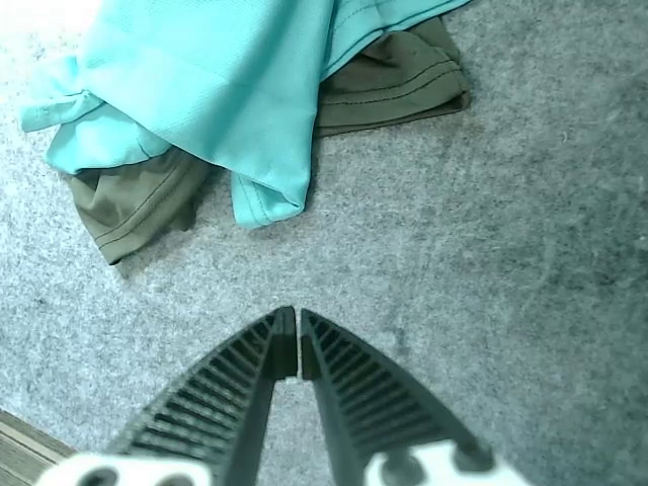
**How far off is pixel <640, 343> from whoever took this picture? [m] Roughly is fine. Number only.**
0.21

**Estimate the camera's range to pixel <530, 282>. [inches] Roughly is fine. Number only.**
9

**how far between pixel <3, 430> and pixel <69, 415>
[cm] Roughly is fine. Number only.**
117

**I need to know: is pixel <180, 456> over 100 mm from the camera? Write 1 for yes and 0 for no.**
0

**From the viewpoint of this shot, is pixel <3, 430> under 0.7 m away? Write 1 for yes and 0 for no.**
0

